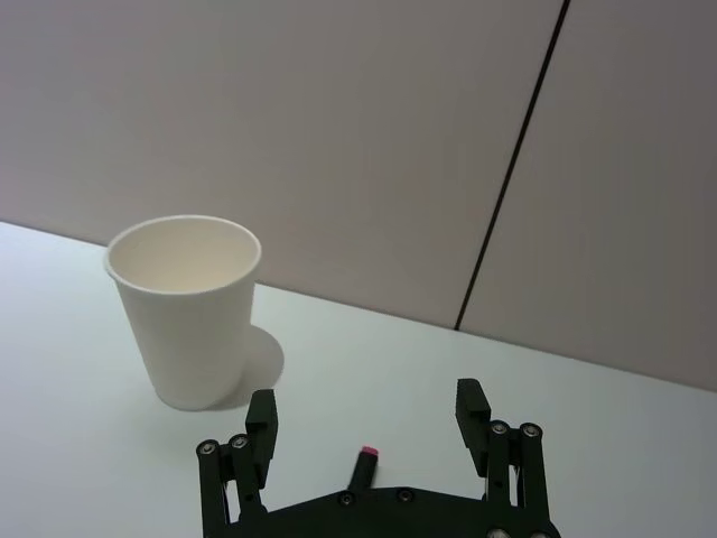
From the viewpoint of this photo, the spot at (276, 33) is 304mm away.
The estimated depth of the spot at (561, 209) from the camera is 324mm.
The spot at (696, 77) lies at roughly 259mm from the camera.
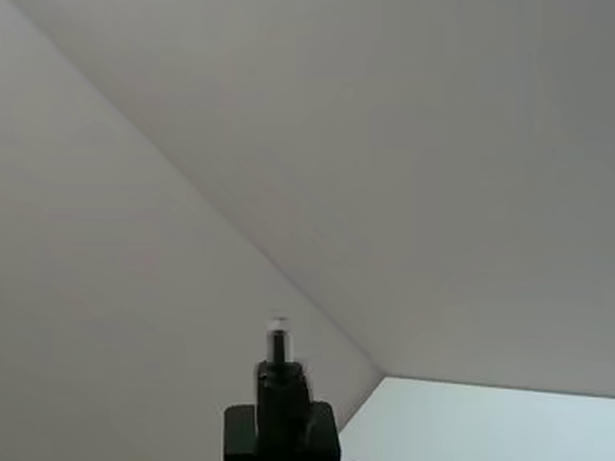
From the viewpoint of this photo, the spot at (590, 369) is 530mm away.
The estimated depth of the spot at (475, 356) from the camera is 647mm.
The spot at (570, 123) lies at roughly 360mm from the camera.
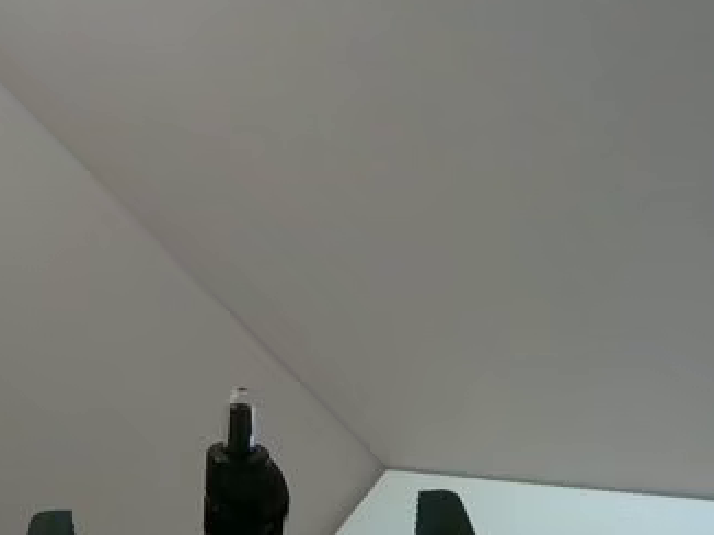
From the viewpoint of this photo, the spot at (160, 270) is 781mm away.
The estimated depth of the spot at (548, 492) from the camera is 661mm.
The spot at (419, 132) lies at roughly 451mm from the camera.
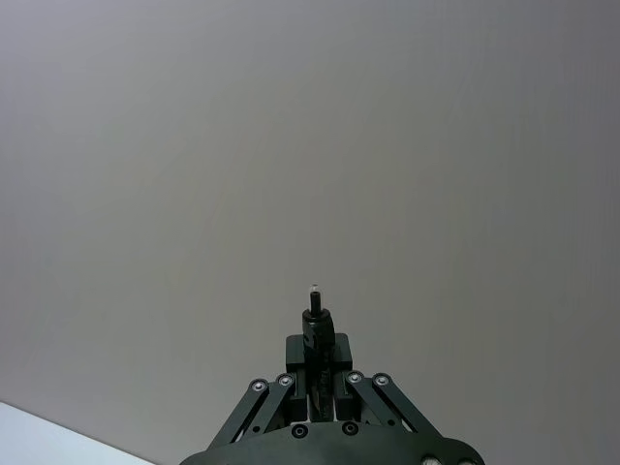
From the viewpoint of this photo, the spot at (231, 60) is 302mm away.
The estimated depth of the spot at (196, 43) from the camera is 314mm.
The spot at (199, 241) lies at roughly 363mm from the camera.
